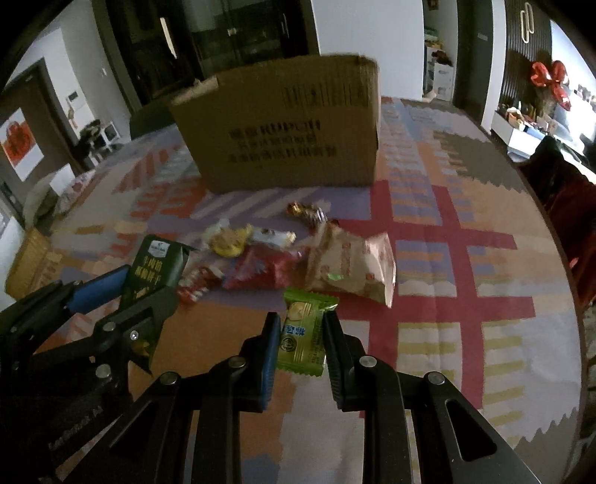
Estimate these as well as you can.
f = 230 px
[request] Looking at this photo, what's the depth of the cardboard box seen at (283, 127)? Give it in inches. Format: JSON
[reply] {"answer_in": 8.4}
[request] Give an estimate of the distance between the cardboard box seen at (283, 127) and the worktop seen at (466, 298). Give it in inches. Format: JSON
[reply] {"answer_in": 9.9}
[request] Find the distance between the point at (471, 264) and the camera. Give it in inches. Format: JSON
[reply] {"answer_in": 7.6}
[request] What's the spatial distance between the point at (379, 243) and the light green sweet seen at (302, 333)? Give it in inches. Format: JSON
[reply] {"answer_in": 4.3}
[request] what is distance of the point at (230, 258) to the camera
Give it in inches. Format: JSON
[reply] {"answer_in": 9.4}
